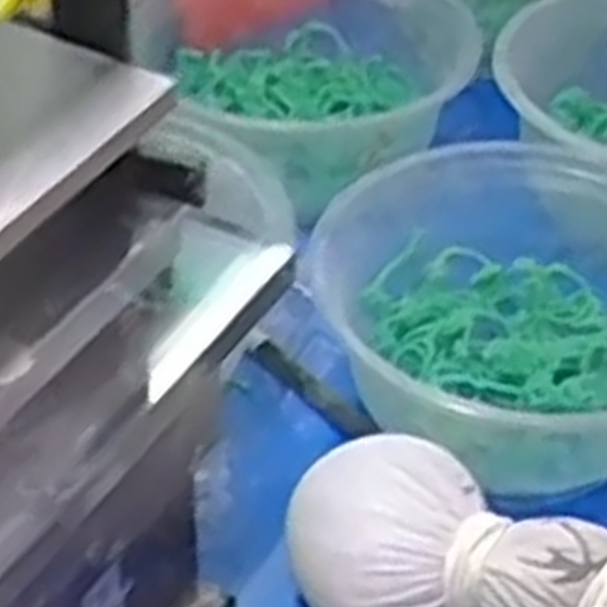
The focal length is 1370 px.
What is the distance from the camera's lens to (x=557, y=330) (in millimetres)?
465

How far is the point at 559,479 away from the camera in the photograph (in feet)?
1.379

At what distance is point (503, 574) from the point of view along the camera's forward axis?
36.1 centimetres

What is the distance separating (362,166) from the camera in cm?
51.7

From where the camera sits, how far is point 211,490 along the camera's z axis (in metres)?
0.434

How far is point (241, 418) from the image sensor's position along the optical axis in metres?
0.455

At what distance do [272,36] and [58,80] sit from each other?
1.047 ft

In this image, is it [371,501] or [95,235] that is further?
[371,501]

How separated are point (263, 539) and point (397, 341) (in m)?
0.082

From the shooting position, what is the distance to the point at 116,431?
0.298 m

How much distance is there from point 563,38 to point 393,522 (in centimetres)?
27.6

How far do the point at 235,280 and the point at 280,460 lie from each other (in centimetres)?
16.5

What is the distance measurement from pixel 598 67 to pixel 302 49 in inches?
4.87

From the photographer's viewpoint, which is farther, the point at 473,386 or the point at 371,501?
the point at 473,386

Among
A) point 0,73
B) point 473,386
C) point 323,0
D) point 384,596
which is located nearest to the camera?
point 0,73

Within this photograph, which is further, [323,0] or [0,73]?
[323,0]

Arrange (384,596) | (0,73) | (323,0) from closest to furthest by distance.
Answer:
(0,73) < (384,596) < (323,0)

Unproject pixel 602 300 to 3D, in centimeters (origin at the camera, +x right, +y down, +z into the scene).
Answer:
(10.4, -0.1, 47.3)

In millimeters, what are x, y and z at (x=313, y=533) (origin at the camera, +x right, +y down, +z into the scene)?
(3, 63, 373)

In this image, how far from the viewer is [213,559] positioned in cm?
41.3

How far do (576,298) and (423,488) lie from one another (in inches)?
5.01

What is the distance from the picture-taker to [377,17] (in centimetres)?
58.4

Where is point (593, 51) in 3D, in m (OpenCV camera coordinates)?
(0.120, -0.104, 0.576)
